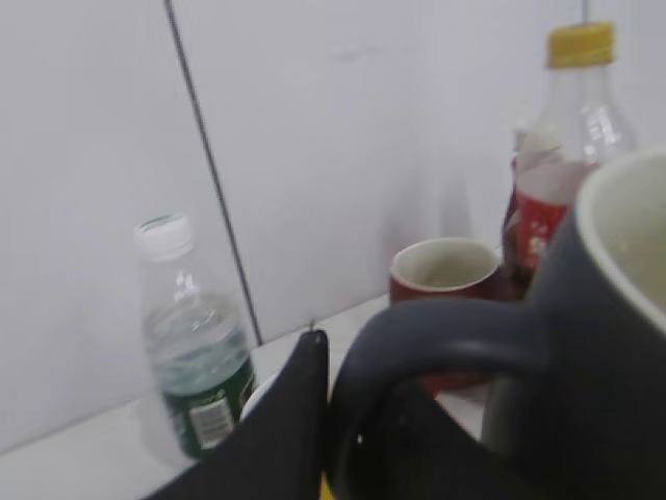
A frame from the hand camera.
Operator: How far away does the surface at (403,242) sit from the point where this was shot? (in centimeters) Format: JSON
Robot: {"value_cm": 50.0}
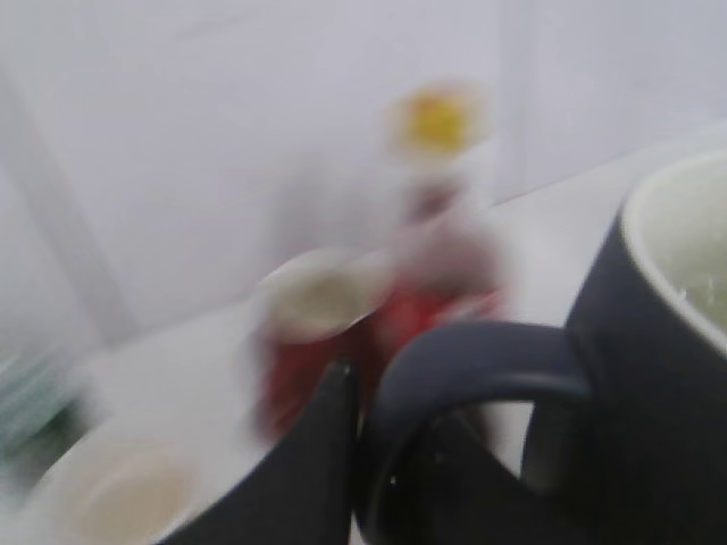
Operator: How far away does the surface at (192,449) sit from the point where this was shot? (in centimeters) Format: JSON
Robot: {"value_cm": 35.9}
